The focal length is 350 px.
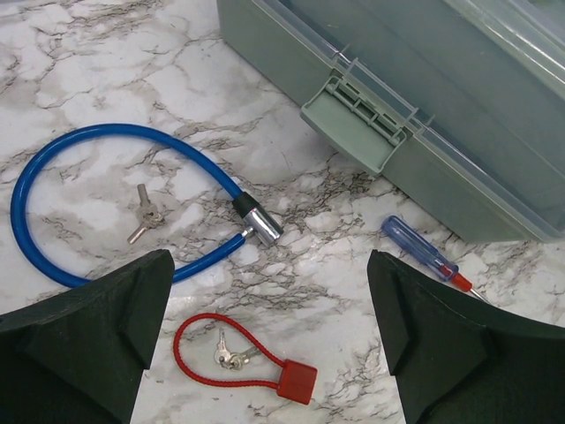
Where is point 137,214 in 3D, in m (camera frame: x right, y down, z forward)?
(-0.151, -0.002, 0.352)

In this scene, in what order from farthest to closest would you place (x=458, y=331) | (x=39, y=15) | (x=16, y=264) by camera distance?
(x=39, y=15)
(x=16, y=264)
(x=458, y=331)

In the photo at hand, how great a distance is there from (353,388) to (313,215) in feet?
0.604

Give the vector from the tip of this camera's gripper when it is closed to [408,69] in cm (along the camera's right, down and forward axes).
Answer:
(10.4, -13.5, 12.2)

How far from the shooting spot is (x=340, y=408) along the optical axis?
0.343 meters

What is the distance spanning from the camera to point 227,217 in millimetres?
369

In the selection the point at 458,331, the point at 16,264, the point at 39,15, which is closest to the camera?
the point at 458,331

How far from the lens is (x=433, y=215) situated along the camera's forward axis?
1.332ft

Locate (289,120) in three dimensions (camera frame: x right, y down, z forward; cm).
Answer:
(0.4, -11.4, 41.1)

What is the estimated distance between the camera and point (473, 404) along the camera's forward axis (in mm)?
72

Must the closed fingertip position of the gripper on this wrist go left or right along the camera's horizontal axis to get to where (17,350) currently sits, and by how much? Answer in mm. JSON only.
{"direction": "left", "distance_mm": 44}

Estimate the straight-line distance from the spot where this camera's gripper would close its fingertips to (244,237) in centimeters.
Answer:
20.6

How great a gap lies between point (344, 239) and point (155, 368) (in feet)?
0.756

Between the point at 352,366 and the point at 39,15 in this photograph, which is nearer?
the point at 352,366

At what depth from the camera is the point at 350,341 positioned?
36.1 centimetres

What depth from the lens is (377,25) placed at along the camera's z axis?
26.2 centimetres

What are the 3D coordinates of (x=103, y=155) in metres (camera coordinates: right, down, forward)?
(-0.190, -0.064, 0.360)

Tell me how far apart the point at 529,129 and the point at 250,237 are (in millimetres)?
260

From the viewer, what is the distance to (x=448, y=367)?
0.081 metres

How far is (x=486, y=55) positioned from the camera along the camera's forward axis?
9.17 inches

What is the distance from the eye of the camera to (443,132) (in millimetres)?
295

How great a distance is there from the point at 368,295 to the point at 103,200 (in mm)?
295

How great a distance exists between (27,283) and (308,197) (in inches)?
11.34

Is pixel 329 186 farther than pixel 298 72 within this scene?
Yes

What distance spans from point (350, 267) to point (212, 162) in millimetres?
187

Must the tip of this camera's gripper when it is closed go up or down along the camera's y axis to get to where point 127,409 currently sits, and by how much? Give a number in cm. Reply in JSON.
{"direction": "down", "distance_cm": 4.4}

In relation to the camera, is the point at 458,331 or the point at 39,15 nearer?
the point at 458,331
